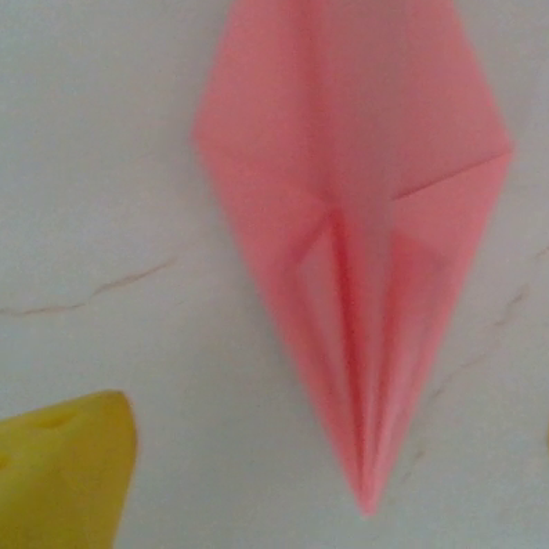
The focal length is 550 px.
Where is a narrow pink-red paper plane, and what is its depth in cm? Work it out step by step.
Position in the image: (353, 202)
Opposite edges: (237, 240), (508, 138)
Size in the image = √((508 − 237)² + (240 − 138)²) = 290 px
True size ≈ 10.4 cm
Depth = focal length × true size ÷ size in the image = 550 × 10.4 ÷ 290 = 19.7 cm
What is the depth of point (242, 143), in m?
0.188
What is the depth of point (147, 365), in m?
0.181
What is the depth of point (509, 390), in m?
0.192
